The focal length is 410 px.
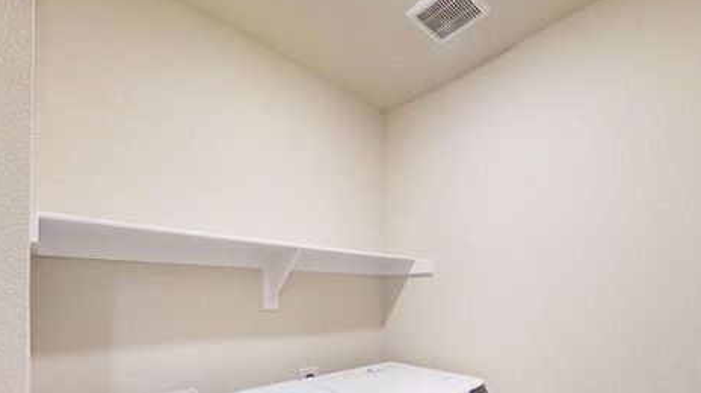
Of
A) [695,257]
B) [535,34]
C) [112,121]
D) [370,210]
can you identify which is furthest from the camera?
[370,210]

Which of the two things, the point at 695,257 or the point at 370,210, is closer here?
the point at 695,257

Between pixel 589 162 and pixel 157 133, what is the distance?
1.44 m

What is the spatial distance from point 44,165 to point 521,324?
161 cm

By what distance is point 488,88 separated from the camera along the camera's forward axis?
1.77 meters

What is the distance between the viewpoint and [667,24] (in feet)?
4.47

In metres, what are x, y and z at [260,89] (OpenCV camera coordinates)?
(-0.33, -0.35, 1.75)

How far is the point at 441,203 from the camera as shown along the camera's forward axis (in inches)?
70.9

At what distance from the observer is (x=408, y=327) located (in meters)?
1.77

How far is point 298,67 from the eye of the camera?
74.6 inches

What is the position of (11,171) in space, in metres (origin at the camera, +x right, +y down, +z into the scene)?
(-0.43, -0.01, 0.56)

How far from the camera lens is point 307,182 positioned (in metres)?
1.80

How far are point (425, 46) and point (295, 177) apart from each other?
715mm

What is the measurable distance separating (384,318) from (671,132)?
1282 mm

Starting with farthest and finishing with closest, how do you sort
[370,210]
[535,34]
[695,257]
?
[370,210]
[535,34]
[695,257]

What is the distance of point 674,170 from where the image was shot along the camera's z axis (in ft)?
4.02

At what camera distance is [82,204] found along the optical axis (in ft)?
4.08

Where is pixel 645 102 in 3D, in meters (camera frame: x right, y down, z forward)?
(0.93, -0.25, 1.34)

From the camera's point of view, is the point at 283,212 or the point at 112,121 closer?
the point at 112,121

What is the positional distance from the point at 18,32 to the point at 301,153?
1.22 meters

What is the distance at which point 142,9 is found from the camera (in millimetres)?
1530

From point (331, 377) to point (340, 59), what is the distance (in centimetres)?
128
